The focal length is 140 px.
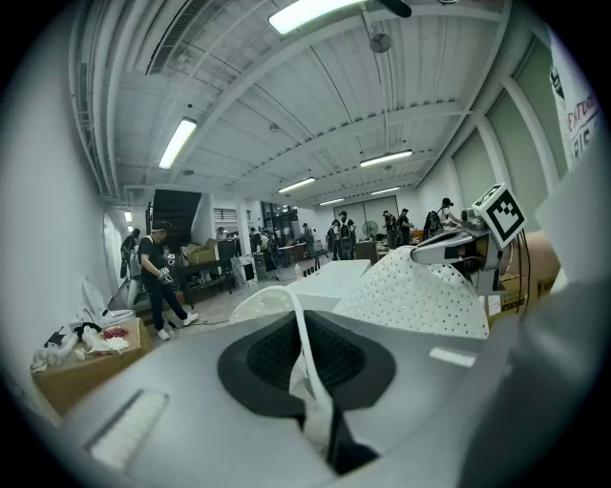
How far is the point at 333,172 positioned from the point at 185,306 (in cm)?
521.1

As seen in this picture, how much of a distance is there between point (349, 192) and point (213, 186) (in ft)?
16.387

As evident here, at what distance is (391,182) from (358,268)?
4.990 meters

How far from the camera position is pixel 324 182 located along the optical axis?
472.7 centimetres

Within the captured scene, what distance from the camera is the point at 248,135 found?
204.2 cm

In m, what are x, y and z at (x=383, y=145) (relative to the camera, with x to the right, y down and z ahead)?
(1.886, -2.224, 2.674)

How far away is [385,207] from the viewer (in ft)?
18.419

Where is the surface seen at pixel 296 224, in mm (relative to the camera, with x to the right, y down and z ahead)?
(-203, -753, 6140)

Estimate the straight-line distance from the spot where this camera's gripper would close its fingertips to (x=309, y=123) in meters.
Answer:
2.758

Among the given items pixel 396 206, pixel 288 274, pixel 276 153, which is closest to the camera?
pixel 276 153

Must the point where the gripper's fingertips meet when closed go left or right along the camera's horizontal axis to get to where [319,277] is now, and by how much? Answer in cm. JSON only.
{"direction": "right", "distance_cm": 22.6}

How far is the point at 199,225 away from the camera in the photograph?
3.998 meters

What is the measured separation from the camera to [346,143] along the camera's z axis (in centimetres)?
263.8

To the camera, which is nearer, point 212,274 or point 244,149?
point 244,149

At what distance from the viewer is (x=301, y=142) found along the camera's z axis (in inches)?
98.00

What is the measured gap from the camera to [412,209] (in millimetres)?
5121

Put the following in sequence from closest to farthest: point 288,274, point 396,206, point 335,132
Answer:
1. point 335,132
2. point 288,274
3. point 396,206

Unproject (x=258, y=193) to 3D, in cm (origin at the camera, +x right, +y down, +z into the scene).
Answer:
(-151.5, -170.1, 484.0)

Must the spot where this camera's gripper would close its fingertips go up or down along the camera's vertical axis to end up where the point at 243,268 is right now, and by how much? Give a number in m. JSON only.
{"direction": "down", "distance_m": 0.644}

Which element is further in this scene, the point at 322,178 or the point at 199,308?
the point at 322,178

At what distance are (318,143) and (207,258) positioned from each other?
361.8 cm

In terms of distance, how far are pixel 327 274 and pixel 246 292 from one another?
225.1 centimetres

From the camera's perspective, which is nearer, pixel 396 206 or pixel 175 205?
pixel 175 205

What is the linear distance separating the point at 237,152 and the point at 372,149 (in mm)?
3012

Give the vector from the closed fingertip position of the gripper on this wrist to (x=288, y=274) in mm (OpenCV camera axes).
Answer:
(-394, 987, 4312)

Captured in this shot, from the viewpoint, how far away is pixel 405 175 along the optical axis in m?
4.627

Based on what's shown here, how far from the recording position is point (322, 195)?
5.970 meters
